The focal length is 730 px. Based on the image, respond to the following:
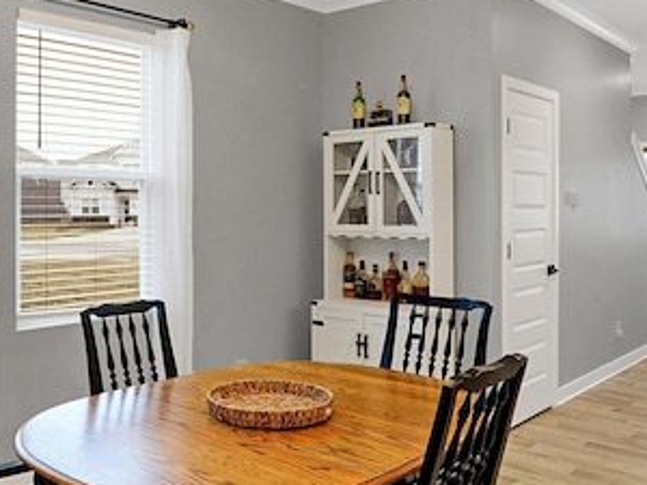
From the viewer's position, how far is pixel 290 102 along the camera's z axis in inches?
182

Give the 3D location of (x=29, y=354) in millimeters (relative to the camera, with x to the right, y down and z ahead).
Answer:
(-1356, 519, 3231)

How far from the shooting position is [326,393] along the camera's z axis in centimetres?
224

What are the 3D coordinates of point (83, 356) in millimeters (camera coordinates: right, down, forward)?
(-1172, 557, 3451)

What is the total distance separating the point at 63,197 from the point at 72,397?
968 millimetres

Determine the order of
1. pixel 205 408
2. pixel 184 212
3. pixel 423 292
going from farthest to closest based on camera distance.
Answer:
1. pixel 423 292
2. pixel 184 212
3. pixel 205 408

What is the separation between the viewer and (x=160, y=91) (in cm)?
372

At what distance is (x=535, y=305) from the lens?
4.85 meters

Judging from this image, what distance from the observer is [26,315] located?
3.24 metres

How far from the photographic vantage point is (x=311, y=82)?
4807 millimetres

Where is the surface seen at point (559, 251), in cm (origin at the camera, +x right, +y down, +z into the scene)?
(153, 5, 520)

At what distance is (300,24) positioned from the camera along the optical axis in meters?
4.70

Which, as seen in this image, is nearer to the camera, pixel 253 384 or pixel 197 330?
pixel 253 384

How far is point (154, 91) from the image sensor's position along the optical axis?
3.72 m

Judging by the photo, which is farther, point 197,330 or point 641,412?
point 641,412

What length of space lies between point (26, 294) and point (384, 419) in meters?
1.93

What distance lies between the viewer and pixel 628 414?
5069 mm

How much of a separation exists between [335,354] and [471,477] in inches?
107

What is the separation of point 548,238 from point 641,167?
2.18 m

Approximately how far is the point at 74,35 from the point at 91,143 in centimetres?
52

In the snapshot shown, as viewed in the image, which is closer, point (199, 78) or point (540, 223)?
point (199, 78)

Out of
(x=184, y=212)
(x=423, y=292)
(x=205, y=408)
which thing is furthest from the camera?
(x=423, y=292)

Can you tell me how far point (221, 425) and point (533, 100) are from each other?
11.5ft
